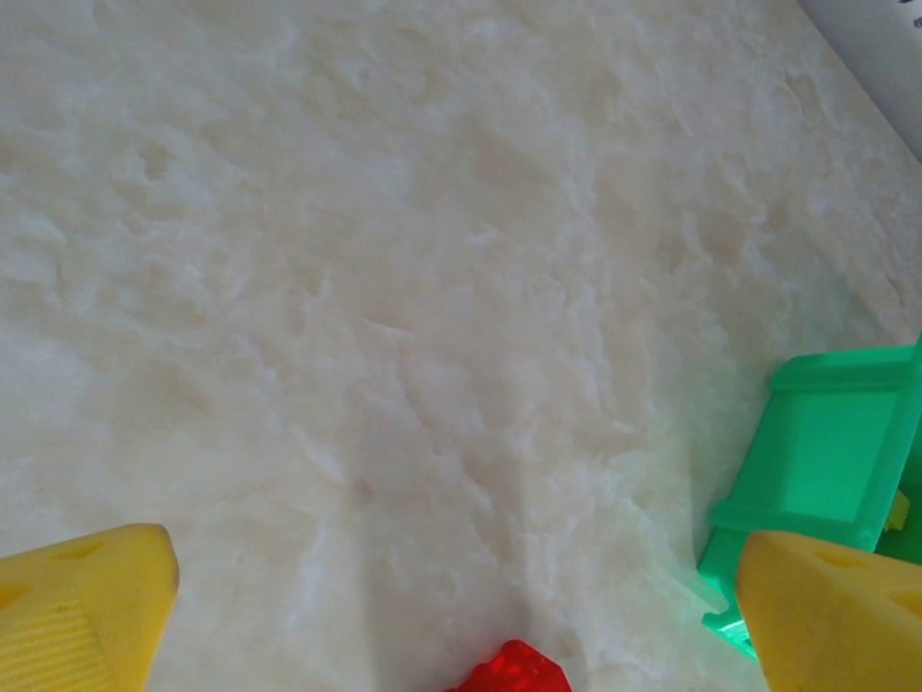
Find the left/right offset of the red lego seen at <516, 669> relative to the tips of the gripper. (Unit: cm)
Should be 2.5 cm right.
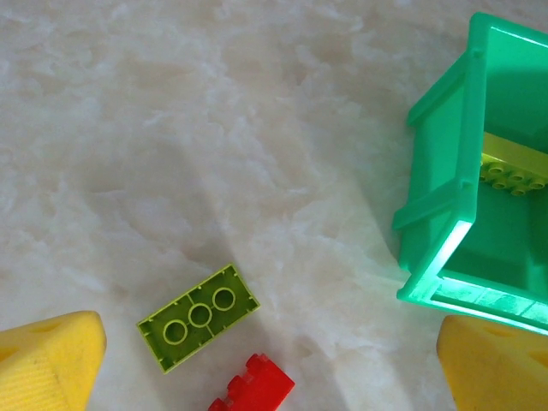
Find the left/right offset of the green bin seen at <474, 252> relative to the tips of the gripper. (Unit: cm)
Should be 15.0 cm right.
